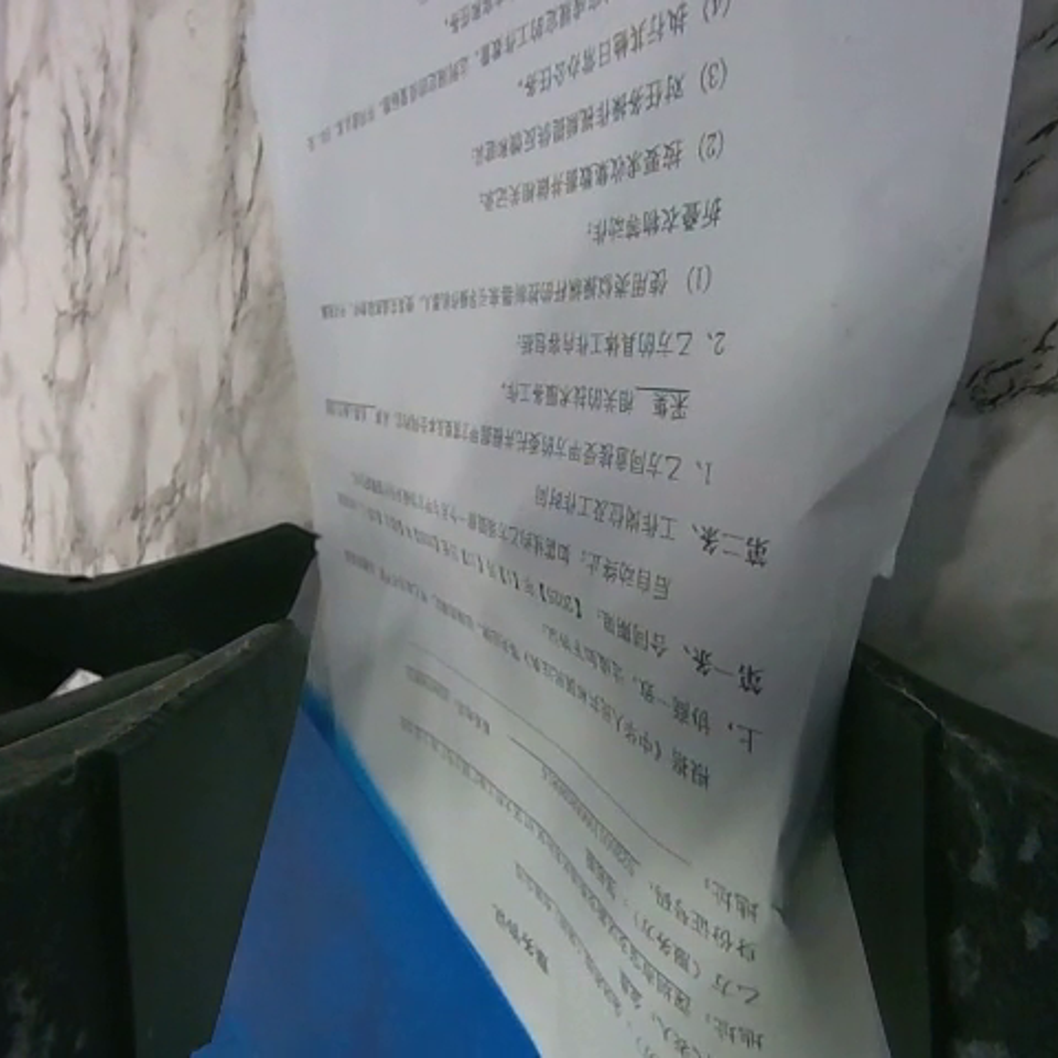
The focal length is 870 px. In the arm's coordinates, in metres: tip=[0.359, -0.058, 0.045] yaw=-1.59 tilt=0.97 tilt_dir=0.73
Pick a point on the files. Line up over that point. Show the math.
Files: at (644, 441)
Spot straight below the gripper: (617, 625)
Offset right in the picture ≈ 0.005 m
Offset up in the picture ≈ 0.034 m
Picture right, in the arm's axes = (cos(yaw), sin(yaw)) = (cos(-1.59), sin(-1.59)) = (-0.019, -1.000)
Picture up, in the arm's axes = (-sin(yaw), cos(yaw)) = (1.000, -0.019)
Move = offset right × picture right + offset up × picture up = 0.005 × (-0.019, -1.000) + 0.034 × (1.000, -0.019) = (0.034, -0.006) m
Goal = tip + move = (0.359, -0.058) + (0.034, -0.006) = (0.393, -0.064) m
Distance to move = √(0.034² + (-0.006)²) = 0.035 m
Lined up to begin with (within 0.02 m)? 0.035 ≥ 0.02, so no
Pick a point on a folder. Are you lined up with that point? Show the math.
Folder: at (336, 926)
Spot straight below the gripper: (617, 625)
Offset right in the picture ≈ -0.159 m
Offset up in the picture ≈ -0.157 m
Picture right, in the arm's axes = (cos(yaw), sin(yaw)) = (cos(-1.59), sin(-1.59)) = (-0.019, -1.000)
Picture up, in the arm's axes = (-sin(yaw), cos(yaw)) = (1.000, -0.019)
Move = offset right × picture right + offset up × picture up = -0.159 × (-0.019, -1.000) + (-0.157) × (1.000, -0.019) = (-0.154, 0.162) m
Goal = tip + move = (0.359, -0.058) + (-0.154, 0.162) = (0.205, 0.104) m
Distance to move = √((-0.154)² + 0.162²) = 0.224 m
Lined up (within 0.02 m)? 0.224 ≥ 0.02, so no
